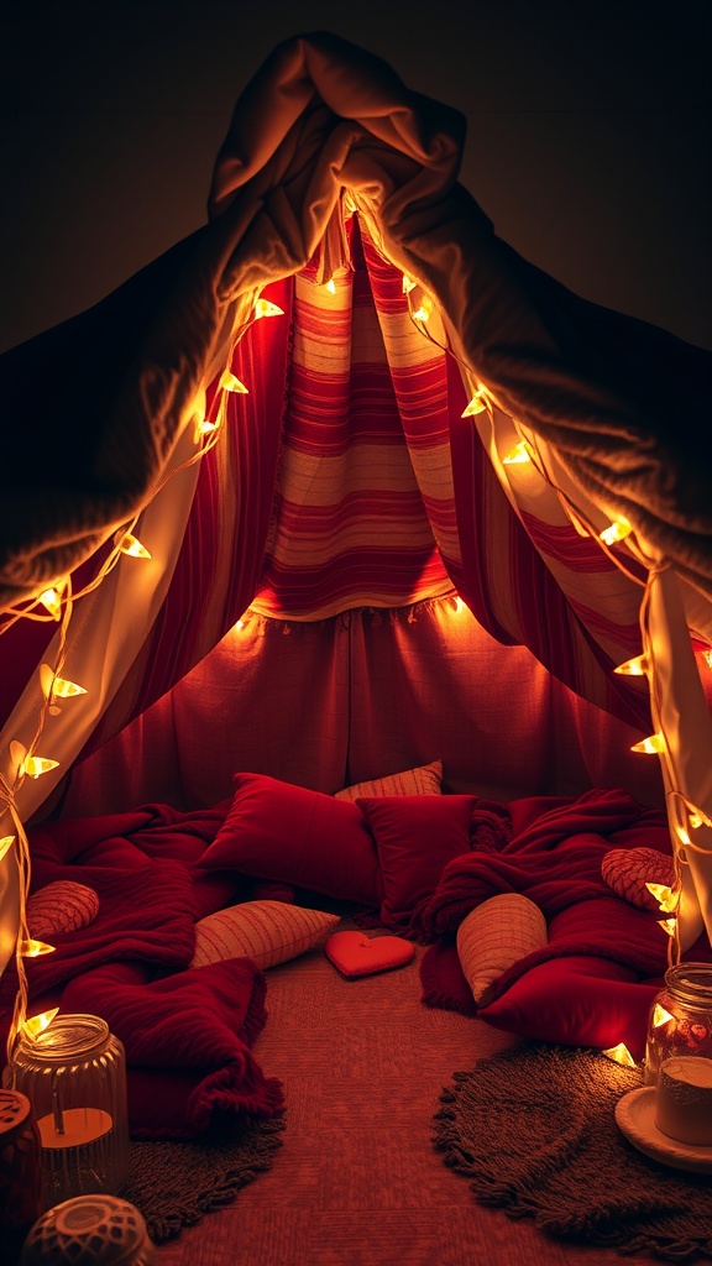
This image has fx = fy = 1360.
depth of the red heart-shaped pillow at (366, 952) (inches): 135.8
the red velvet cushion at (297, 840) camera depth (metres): 3.788
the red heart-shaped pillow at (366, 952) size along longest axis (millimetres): 225
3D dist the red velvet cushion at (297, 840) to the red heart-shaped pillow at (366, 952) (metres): 0.454
